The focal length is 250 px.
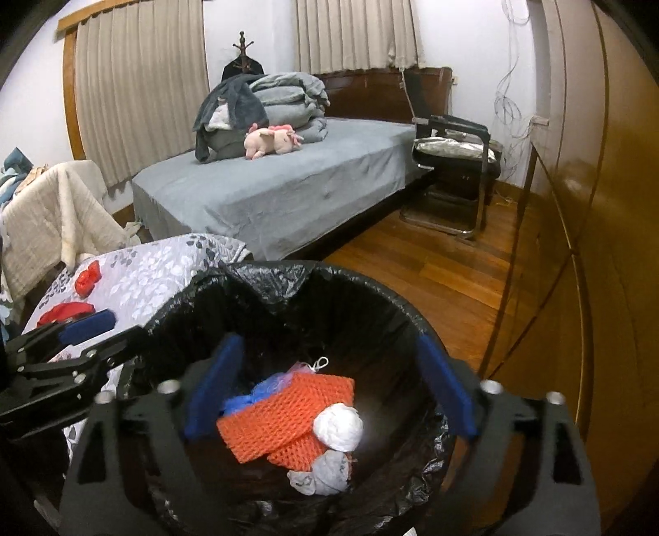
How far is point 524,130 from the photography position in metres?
1.30

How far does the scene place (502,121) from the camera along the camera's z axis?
139.4 centimetres

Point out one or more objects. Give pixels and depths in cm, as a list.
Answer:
- bin (412,326): 25.0 cm

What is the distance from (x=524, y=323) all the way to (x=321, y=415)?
0.44 metres

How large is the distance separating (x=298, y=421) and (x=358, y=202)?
1.09 meters

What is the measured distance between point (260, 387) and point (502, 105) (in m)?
2.30

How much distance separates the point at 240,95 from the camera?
1.15 m

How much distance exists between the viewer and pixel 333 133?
60.09 inches

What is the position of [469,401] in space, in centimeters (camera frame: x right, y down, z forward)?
(4.9, 4.6, 7.0)

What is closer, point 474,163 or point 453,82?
point 474,163

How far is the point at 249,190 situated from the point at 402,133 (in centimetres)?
120.8

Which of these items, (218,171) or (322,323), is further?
(218,171)

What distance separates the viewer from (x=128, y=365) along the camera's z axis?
190 mm

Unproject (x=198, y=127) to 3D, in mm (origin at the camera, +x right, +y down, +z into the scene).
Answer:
(-792, -856, 1188)

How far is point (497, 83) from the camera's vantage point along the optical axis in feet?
4.06

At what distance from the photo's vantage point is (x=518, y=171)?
1.52 meters

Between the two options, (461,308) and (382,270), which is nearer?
(461,308)

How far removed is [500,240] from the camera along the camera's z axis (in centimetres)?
125.9
